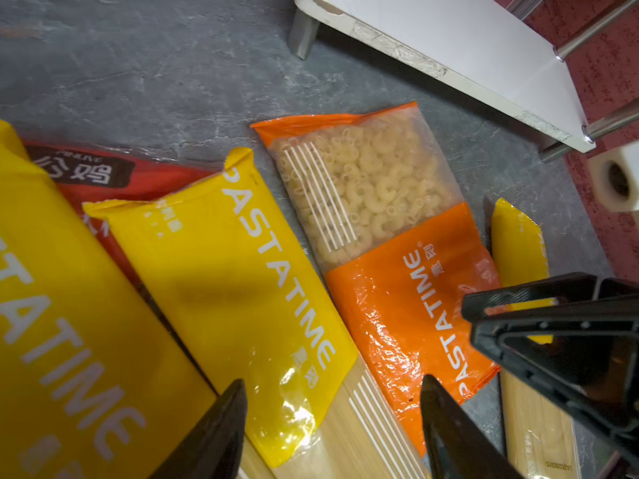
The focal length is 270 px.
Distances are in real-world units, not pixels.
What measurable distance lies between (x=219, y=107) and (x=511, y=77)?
37.4 centimetres

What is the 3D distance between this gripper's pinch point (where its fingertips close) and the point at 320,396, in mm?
70

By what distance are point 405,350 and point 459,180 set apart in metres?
0.234

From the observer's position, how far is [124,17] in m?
0.228

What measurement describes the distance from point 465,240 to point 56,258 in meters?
0.277

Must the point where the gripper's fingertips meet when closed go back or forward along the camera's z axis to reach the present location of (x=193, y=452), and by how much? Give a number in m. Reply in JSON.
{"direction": "back", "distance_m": 0.027}

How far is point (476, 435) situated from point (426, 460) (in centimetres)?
19.2

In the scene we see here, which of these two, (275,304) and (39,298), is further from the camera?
(275,304)

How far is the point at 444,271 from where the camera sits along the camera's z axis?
0.233 meters

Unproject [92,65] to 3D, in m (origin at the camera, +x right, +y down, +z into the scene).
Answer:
(-0.166, -0.120, 0.207)

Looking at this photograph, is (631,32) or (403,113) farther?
(631,32)

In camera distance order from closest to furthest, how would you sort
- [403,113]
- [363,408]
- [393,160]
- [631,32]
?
[363,408]
[393,160]
[403,113]
[631,32]

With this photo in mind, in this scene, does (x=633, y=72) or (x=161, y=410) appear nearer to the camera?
(x=161, y=410)

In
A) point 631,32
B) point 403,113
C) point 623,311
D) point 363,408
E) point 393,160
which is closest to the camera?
point 623,311

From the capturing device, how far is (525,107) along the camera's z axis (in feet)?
1.112

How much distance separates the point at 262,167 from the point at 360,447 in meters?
0.207

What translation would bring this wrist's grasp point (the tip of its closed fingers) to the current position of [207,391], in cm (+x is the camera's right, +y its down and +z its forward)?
(-5.9, 2.0, 4.3)

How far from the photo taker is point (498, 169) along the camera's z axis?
1.280ft

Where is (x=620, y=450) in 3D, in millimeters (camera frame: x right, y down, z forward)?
(126, 82, 106)

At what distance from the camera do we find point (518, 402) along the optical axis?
9.98 inches

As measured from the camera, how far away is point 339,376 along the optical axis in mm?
170

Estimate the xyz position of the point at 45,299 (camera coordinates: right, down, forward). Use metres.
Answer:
(-0.107, 0.022, 0.112)

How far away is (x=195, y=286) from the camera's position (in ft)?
0.460

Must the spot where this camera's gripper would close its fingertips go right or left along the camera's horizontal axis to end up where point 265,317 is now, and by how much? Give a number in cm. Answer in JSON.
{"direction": "left", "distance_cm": 3.4}

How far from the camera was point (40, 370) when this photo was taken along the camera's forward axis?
0.347 ft

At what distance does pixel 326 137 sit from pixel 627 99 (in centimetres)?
61.4

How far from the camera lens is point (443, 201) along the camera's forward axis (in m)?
0.251
